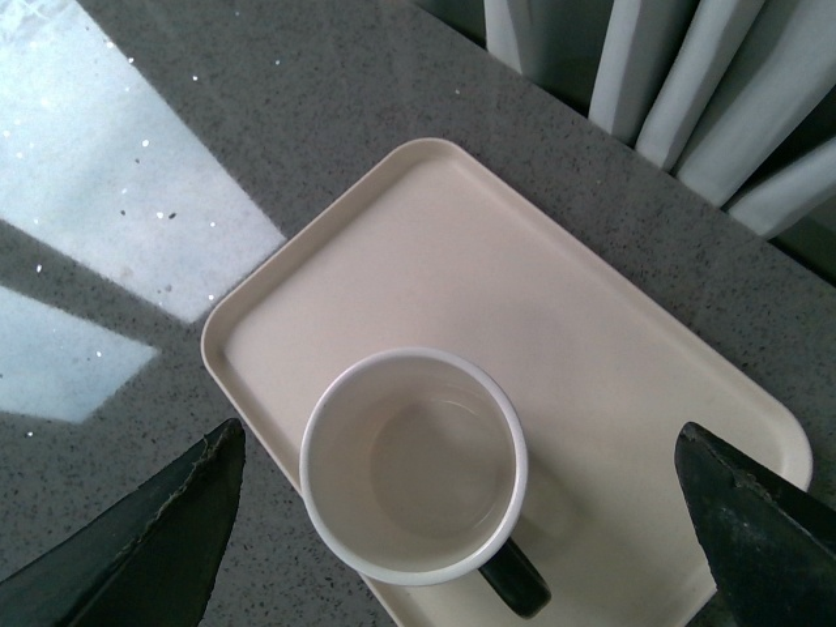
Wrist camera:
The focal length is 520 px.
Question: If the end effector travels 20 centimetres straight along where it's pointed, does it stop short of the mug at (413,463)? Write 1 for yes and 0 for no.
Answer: 0

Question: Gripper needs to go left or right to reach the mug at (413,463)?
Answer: left

